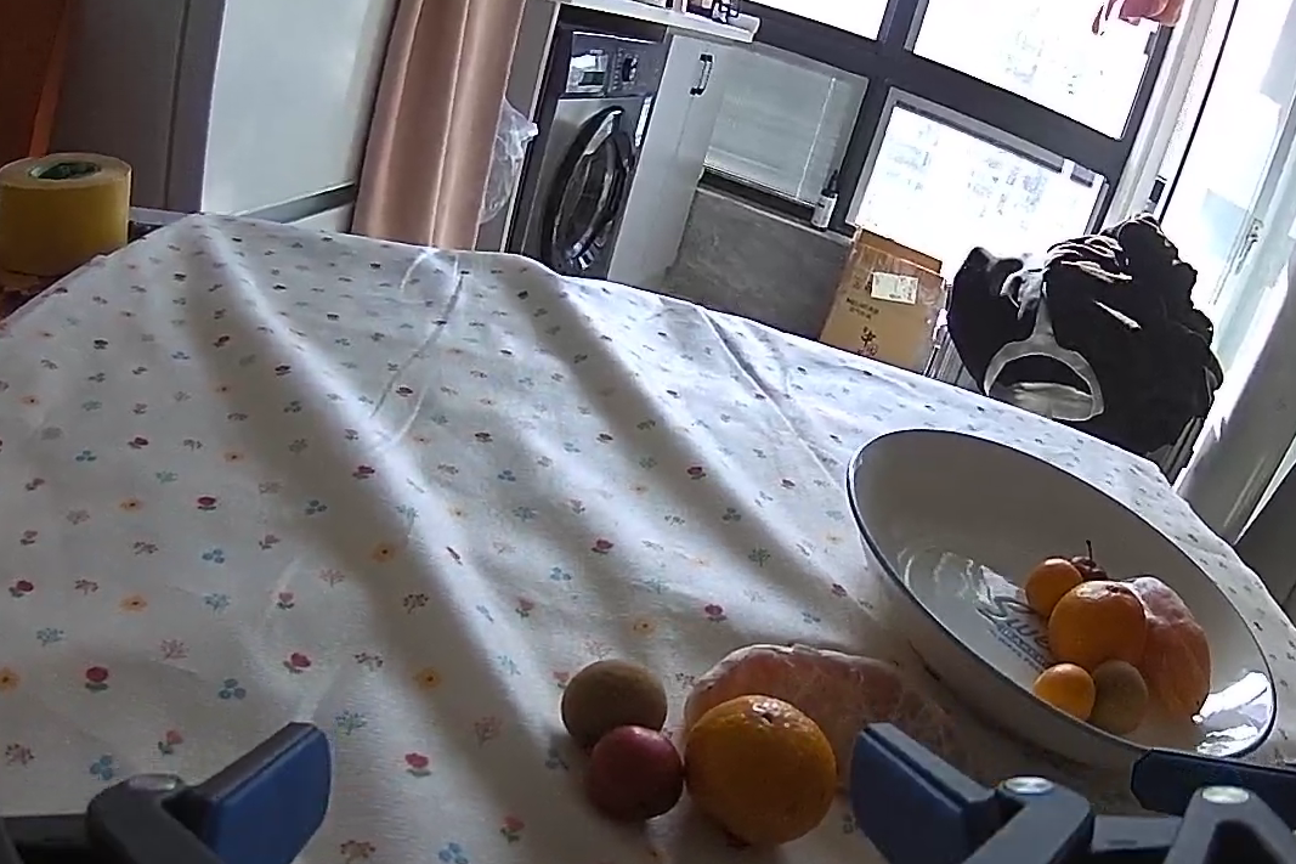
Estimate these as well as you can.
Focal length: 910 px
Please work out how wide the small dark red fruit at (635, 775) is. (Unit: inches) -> 1.0 in
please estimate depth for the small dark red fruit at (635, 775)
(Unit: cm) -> 21.6 cm
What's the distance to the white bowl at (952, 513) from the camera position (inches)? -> 15.2 in
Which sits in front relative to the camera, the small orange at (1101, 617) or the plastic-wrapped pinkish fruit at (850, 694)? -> the plastic-wrapped pinkish fruit
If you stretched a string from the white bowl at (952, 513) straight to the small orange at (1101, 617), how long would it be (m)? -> 0.094 m
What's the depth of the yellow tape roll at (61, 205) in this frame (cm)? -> 39.4 cm
